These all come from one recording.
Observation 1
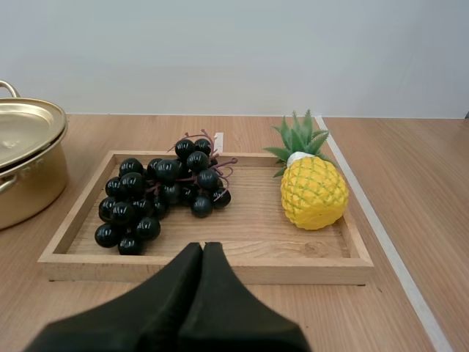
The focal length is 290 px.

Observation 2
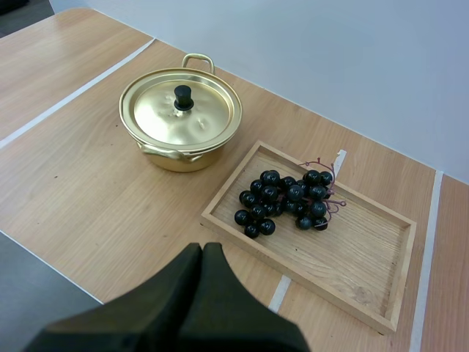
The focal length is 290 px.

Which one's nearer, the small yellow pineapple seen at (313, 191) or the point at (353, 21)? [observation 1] the small yellow pineapple seen at (313, 191)
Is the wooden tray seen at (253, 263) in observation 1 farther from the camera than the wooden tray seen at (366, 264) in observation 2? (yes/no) no
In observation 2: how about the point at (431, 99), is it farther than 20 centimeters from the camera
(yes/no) yes
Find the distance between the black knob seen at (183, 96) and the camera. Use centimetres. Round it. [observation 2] about 37 centimeters
